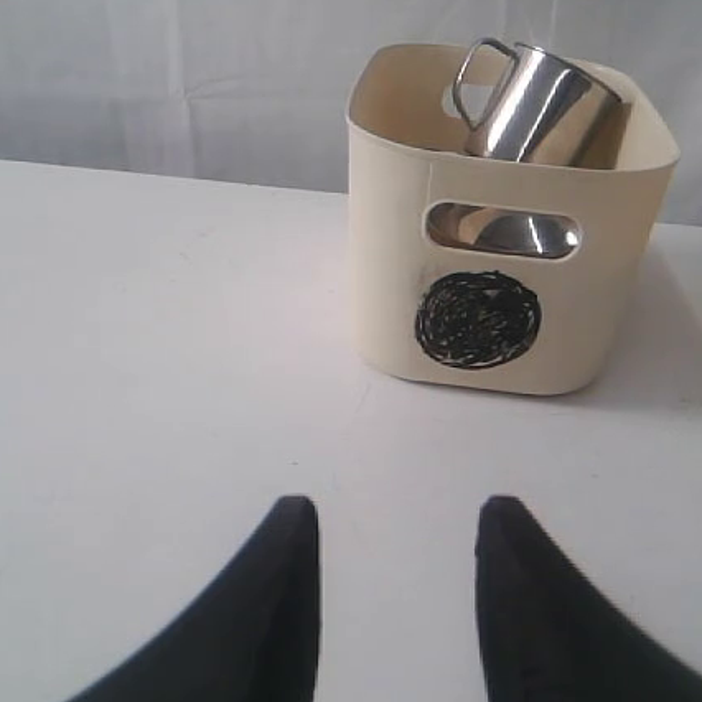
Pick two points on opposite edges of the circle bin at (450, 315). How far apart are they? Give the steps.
True size ≈ 15.5 cm
Opposite edges: (350, 203), (646, 238)
Size in the image = √((646 − 350)² + (238 − 203)²) = 298 px
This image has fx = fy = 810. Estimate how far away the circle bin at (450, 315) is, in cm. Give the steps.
Distance from the camera = focal length × true size / size in the image = 810 × 15.5 / 298 = 42.1 cm
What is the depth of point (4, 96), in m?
0.750
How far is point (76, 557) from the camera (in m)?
0.341
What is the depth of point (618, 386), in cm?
49.5
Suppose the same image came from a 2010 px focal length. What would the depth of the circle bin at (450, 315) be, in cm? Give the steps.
Distance from the camera = focal length × true size / size in the image = 2010 × 15.5 / 298 = 104.5 cm
